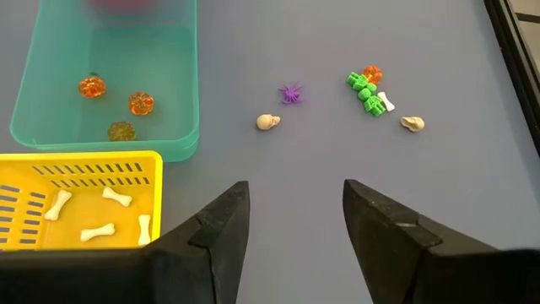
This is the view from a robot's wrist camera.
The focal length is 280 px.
How far away is the teal bin at (128, 43) from the hand's fingertips? Report lengths in centimetres. Round it. Answer in JSON. Answer: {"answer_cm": 29}
If we only count the gripper's forward direction, how far is the yellow basket at (36, 174) from the fingertips? Report lengths in centimetres. Round it. Answer in JSON. Answer: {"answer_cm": 9}
Which side of the fingers is the yellow basket at (36, 174) on, and how far over? Report lengths in centimetres. Round it. Answer in JSON. Count left as positive. Answer: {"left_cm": 19}
Distance from the jaw tips to the white bone at (64, 195) along the approach axis? Report lengths in centimetres. Round it. Answer in JSON. Answer: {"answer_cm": 11}
What left-right shift would put the TCP in line with the white bone at (64, 195)? Report lengths in centimetres. Round it. Answer in JSON. Positive means left. Answer: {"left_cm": 18}
